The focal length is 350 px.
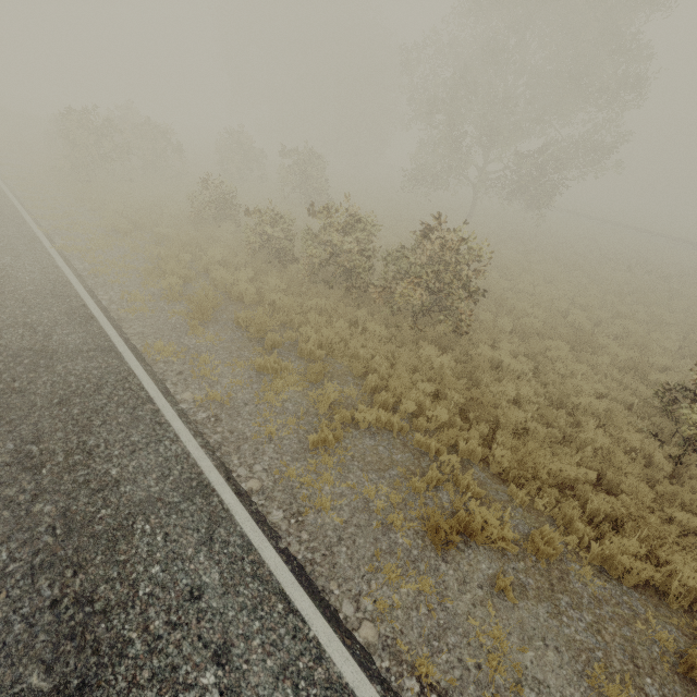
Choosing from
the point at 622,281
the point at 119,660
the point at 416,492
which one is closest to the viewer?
the point at 119,660

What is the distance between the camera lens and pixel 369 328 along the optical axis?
29.6ft

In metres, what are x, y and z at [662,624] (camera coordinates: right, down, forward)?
(3.97, 3.48, 4.40)

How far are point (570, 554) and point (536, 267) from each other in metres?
15.2

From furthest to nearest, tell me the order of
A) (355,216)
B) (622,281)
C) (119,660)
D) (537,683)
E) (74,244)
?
(622,281)
(74,244)
(355,216)
(537,683)
(119,660)

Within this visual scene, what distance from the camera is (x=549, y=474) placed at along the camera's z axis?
6406 mm

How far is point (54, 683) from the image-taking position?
2988 mm

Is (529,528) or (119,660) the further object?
(529,528)

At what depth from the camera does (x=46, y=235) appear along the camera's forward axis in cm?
1159

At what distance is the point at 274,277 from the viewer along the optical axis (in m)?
10.4

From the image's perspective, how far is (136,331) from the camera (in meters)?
7.94

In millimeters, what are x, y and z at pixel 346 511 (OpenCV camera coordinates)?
(-24, 2345, 5020)

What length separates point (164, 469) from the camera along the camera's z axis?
4926 millimetres

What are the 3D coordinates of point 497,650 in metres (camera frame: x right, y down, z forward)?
(1.66, 3.37, 3.88)

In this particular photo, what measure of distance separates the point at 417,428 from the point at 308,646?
391 centimetres

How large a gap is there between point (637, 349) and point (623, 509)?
24.2ft

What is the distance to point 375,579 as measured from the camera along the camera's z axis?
430 cm

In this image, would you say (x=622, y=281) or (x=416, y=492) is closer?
(x=416, y=492)

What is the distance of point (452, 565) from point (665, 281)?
22.2 m

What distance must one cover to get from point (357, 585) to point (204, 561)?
184cm

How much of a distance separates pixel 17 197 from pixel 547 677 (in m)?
21.8

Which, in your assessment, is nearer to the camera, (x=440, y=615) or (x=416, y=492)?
(x=440, y=615)
